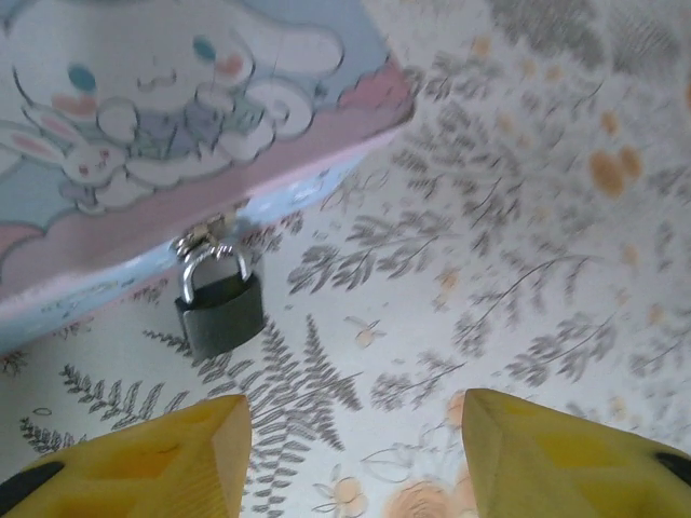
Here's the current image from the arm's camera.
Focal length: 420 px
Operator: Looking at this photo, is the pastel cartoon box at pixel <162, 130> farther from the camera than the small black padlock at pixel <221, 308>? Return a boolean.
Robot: False
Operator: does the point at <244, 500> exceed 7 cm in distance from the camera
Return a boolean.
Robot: True
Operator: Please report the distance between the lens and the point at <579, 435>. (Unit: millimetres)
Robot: Roughly 71 mm from the viewpoint.
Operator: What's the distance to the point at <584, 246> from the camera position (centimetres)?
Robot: It's roughly 29.7 cm from the lens.
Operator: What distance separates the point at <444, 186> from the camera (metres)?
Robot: 0.254 m from the camera.
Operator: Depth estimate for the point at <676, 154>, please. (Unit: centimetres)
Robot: 39.1 cm.
